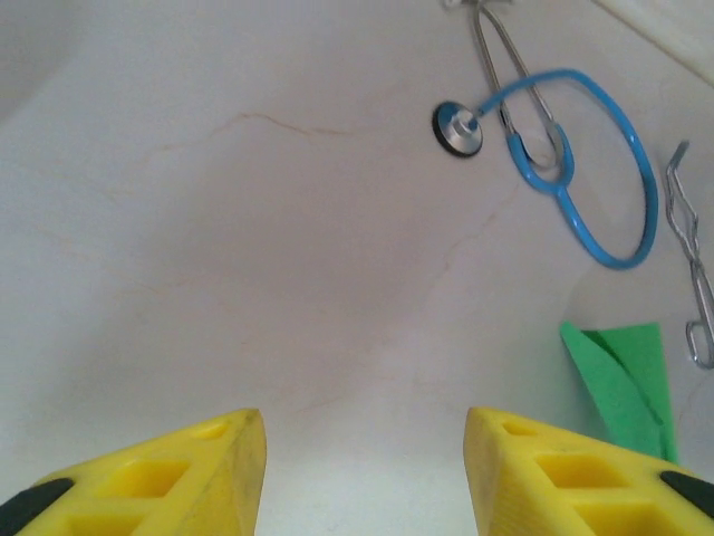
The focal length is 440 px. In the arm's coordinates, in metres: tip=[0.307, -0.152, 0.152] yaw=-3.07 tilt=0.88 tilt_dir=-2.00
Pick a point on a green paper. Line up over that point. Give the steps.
Green paper: at (618, 362)
Going straight down, the gripper lands at: (221, 415)
Gap right in the image ≈ 0.284 m
Gap up in the image ≈ 0.030 m
Image right, in the arm's axes = (cos(yaw), sin(yaw)) = (cos(-3.07), sin(-3.07)) = (-0.997, -0.072)
Image up, in the arm's axes = (-sin(yaw), cos(yaw)) = (0.072, -0.997)
Move = gap right × image right + gap up × image up = 0.284 × (-0.997, -0.072) + 0.030 × (0.072, -0.997) = (-0.281, -0.050) m
Target = tip + move = (0.307, -0.152) + (-0.281, -0.050) = (0.026, -0.202) m
Distance to move = √((-0.281)² + (-0.050)²) = 0.285 m
Lined up already (within 0.02 m)? 0.285 ≥ 0.02, so no
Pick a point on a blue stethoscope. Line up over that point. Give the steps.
Blue stethoscope: at (454, 122)
Going straight down, the gripper lands at: (221, 415)
Gap right in the image ≈ 0.152 m
Gap up in the image ≈ 0.204 m
Image right, in the arm's axes = (cos(yaw), sin(yaw)) = (cos(-3.07), sin(-3.07)) = (-0.997, -0.072)
Image up, in the arm's axes = (-sin(yaw), cos(yaw)) = (0.072, -0.997)
Move = gap right × image right + gap up × image up = 0.152 × (-0.997, -0.072) + 0.204 × (0.072, -0.997) = (-0.137, -0.214) m
Target = tip + move = (0.307, -0.152) + (-0.137, -0.214) = (0.170, -0.366) m
Distance to move = √((-0.137)² + (-0.214)²) = 0.254 m
Lined up already (within 0.02 m)? 0.254 ≥ 0.02, so no
